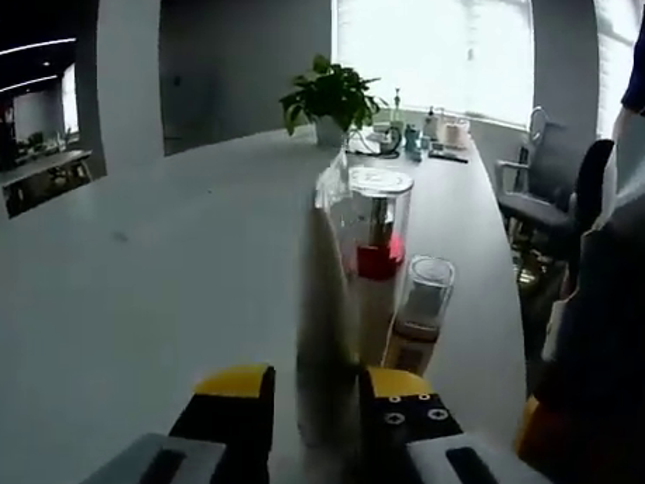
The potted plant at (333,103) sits 1.01 metres from the camera.
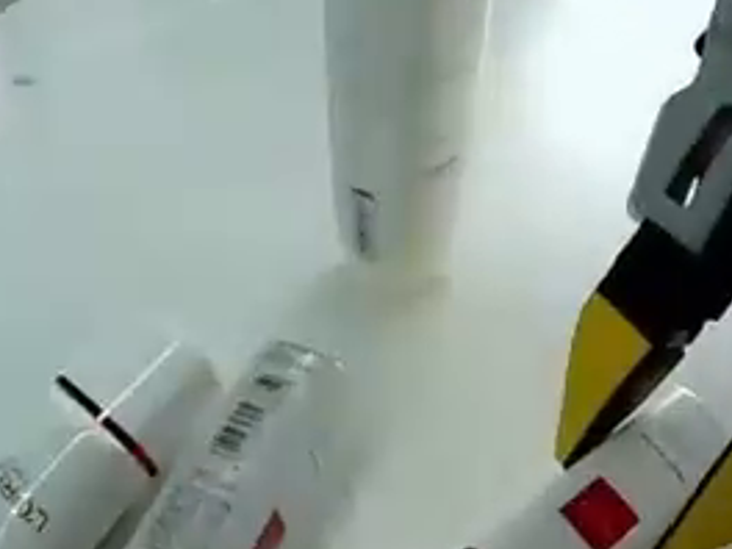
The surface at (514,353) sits 0.19 metres from the camera.
